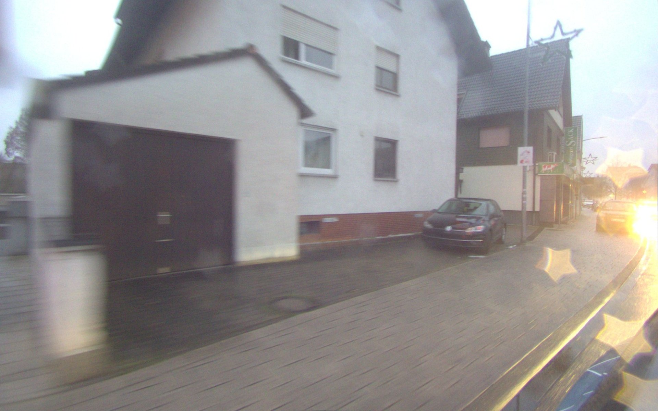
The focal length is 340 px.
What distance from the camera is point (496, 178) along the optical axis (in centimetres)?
2044

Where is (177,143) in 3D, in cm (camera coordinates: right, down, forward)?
(-247, -93, 570)

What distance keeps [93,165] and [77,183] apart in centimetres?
32

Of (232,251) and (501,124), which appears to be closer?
(232,251)

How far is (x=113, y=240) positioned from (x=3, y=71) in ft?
8.13

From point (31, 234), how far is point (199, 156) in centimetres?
253

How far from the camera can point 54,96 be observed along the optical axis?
4.48 metres

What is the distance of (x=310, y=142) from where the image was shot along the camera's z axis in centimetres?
971

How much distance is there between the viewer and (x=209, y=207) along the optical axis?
6.14m

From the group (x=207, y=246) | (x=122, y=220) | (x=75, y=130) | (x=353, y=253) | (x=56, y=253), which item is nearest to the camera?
(x=56, y=253)

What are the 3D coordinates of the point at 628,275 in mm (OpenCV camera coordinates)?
(6350, 1484, 7123)

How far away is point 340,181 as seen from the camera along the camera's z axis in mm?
9962

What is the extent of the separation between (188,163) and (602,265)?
370 inches

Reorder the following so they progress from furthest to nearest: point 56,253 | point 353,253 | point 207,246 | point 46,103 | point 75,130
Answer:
point 353,253 > point 207,246 > point 75,130 > point 46,103 > point 56,253

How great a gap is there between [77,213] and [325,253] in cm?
483

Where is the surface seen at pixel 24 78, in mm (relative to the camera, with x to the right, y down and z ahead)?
(-3382, -1337, 3830)

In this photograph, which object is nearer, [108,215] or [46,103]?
[46,103]

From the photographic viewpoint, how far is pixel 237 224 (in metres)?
6.44

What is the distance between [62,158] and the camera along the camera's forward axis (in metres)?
4.60

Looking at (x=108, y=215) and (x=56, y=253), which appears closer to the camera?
(x=56, y=253)

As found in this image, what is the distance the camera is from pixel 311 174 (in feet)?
30.3

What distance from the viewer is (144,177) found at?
212 inches

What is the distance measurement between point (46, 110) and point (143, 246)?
2.19m
